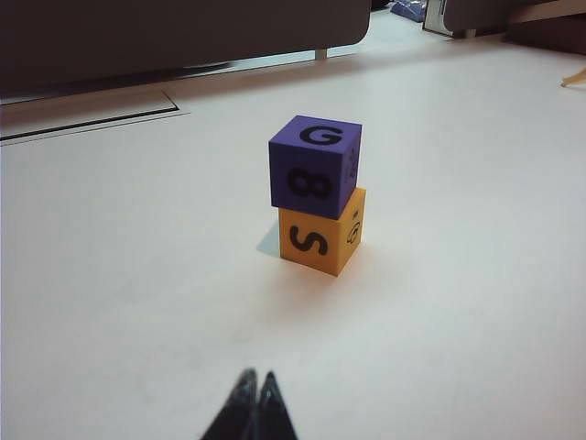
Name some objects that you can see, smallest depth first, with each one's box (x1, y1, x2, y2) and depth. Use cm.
- purple cube: [269, 116, 362, 219], 26.9 cm
- orange cube: [278, 188, 366, 276], 30.3 cm

